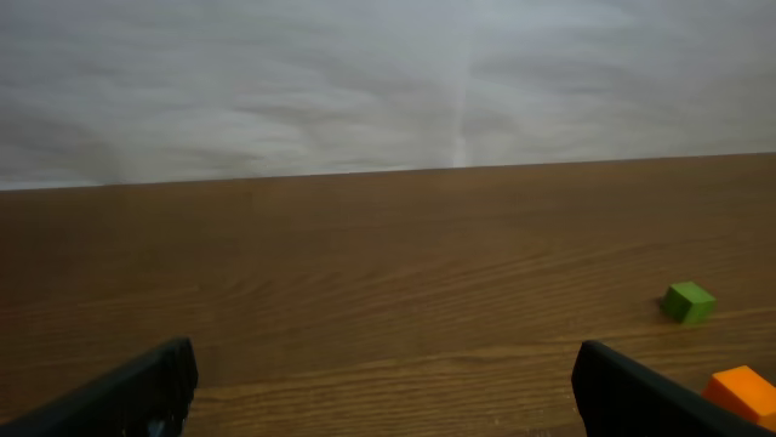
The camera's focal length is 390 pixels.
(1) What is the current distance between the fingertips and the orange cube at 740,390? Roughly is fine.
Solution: about 0.23 m
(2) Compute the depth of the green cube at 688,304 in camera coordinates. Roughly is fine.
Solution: about 0.35 m
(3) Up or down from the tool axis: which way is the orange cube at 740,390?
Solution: down
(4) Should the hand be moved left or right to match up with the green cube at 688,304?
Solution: right
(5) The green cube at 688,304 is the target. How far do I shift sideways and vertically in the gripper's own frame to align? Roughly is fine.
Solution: 0.27 m to the right, 0.15 m down
